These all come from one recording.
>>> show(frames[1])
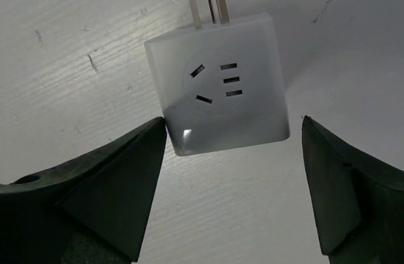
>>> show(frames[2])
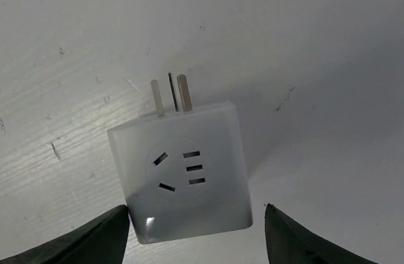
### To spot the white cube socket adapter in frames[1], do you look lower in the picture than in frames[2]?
no

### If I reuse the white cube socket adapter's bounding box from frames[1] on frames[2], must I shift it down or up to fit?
down

